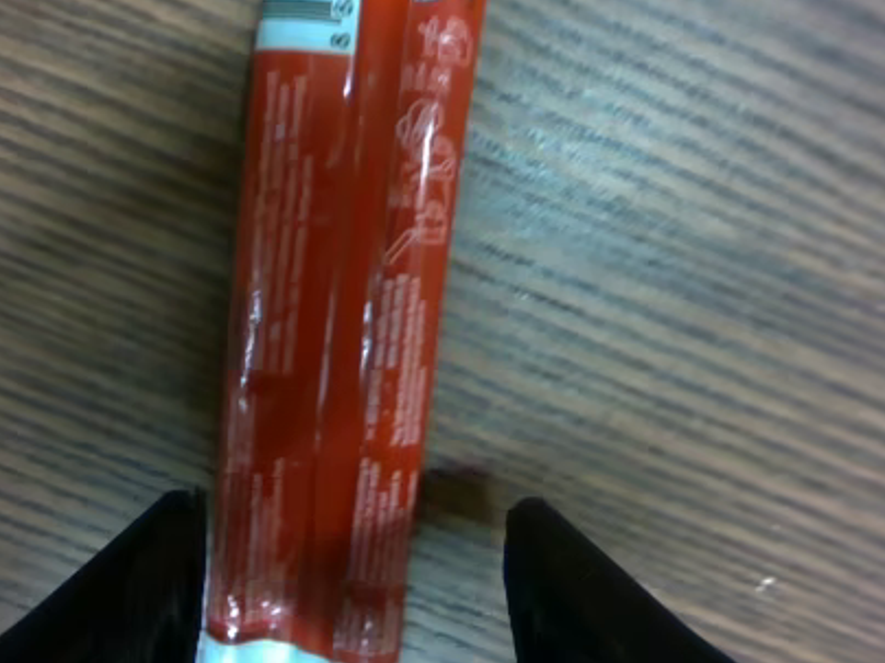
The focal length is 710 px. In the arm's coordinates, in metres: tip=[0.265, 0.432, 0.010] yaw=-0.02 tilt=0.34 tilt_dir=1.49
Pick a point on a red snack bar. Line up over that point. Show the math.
Red snack bar: at (347, 274)
Going straight down, the gripper lands at: (360, 531)
Offset right in the picture ≈ -0.002 m
Offset up in the picture ≈ 0.035 m
Picture right, in the arm's axes = (cos(yaw), sin(yaw)) = (cos(-0.02), sin(-0.02)) = (1.000, -0.020)
Picture up, in the arm's axes = (-sin(yaw), cos(yaw)) = (0.020, 1.000)
Move = offset right * picture right + offset up * picture up = -0.002 * (1.000, -0.020) + 0.035 * (0.020, 1.000) = (-0.001, 0.035) m
Target = tip + move = (0.265, 0.432) + (-0.001, 0.035) = (0.264, 0.467) m
Length of the move = sqrt((-0.001)^2 + 0.035^2) = 0.035 m
Already lined up (within 0.02 m)? 0.035 >= 0.02, so no
